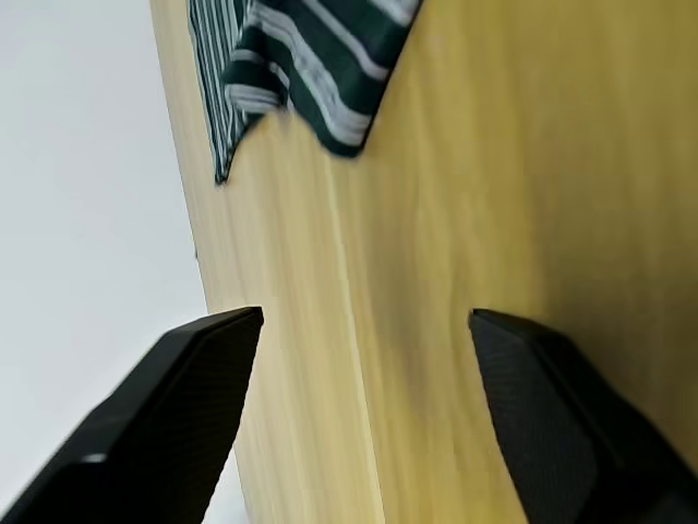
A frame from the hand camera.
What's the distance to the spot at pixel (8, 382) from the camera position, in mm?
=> About 570 mm
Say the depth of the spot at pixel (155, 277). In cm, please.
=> About 67 cm
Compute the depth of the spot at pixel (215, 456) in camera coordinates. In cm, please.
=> About 7 cm
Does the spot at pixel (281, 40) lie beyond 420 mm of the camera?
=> No
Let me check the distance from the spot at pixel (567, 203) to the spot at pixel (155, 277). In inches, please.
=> About 29 in
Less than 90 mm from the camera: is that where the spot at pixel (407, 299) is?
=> No
